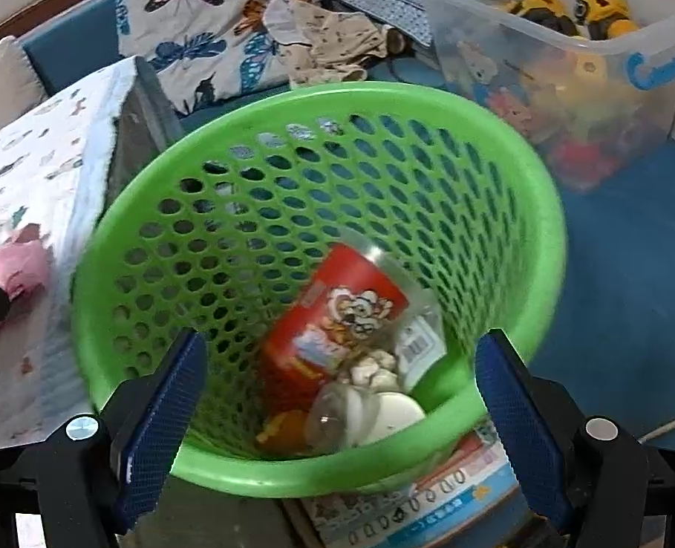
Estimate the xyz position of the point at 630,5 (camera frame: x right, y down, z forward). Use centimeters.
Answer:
(46.1, -40.0, 51.1)

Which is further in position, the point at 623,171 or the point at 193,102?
the point at 193,102

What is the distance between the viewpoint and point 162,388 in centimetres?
9.2

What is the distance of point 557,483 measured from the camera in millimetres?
69

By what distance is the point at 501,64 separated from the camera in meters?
0.574

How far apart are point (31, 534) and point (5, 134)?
23.80 inches

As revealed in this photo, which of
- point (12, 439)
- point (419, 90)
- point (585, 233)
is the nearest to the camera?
point (12, 439)

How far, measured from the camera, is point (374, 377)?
1.178 feet

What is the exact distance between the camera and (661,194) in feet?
1.746

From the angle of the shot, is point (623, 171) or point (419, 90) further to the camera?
point (623, 171)

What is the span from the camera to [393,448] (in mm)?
149

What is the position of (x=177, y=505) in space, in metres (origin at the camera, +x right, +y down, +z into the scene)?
(-0.076, 0.115, 0.193)

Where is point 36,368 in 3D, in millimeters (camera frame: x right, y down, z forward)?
(-167, 58, 212)

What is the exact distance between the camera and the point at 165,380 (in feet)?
0.309

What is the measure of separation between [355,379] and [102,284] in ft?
0.662

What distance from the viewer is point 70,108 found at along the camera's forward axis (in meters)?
0.486

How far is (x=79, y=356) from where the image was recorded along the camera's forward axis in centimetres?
20.5

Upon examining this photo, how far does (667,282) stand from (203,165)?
522mm

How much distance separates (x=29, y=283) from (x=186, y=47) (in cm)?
101.9

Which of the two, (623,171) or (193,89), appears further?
(193,89)

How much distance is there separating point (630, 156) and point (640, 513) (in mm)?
679

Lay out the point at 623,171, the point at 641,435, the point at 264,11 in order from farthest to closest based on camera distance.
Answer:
1. the point at 264,11
2. the point at 623,171
3. the point at 641,435

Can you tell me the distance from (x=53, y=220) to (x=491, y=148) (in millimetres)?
320
